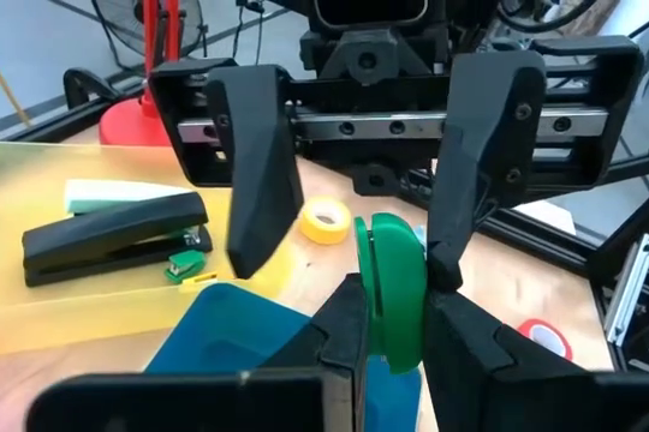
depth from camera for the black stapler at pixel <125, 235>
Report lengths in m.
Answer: Roughly 0.340 metres from the viewpoint.
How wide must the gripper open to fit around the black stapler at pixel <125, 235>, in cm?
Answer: Approximately 5.8 centimetres.
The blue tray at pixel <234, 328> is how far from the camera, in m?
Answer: 0.333 metres from the camera.
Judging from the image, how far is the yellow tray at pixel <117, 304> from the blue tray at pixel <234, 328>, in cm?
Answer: Roughly 9.3 centimetres.
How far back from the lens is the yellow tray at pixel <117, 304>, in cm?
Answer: Depth: 28.4 centimetres.
